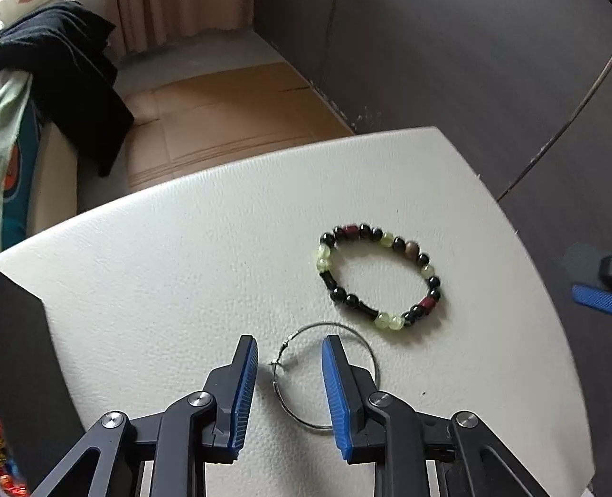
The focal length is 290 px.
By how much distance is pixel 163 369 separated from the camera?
114 mm

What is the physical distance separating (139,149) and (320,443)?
89.2 cm

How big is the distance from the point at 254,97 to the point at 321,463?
3.400ft

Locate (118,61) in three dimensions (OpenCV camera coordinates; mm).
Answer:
(-840, -893, 938)

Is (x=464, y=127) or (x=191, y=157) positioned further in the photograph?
(x=191, y=157)

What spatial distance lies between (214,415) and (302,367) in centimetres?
6.1

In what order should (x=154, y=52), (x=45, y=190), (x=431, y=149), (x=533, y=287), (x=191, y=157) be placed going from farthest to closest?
(x=154, y=52)
(x=191, y=157)
(x=45, y=190)
(x=431, y=149)
(x=533, y=287)

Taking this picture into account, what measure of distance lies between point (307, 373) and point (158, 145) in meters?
0.845

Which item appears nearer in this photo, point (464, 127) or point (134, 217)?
point (134, 217)

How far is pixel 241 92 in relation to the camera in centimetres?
91.9

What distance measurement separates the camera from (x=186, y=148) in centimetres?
75.8

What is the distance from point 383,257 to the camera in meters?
0.160

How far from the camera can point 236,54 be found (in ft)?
3.500

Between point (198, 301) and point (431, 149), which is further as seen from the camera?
point (431, 149)

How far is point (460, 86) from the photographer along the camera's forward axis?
1.604 feet

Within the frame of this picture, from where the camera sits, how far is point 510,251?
179 mm

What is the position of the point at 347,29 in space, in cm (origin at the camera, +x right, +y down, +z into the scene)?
(13.6, -66.4, 69.5)

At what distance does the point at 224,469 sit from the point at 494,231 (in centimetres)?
22.4

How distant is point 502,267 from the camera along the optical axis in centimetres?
17.1

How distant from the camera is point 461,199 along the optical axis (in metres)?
0.192

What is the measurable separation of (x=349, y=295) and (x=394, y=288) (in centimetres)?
3.0

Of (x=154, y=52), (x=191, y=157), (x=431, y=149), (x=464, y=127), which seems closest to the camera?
(x=431, y=149)

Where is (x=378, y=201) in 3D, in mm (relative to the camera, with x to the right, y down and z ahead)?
(45, -29, 177)
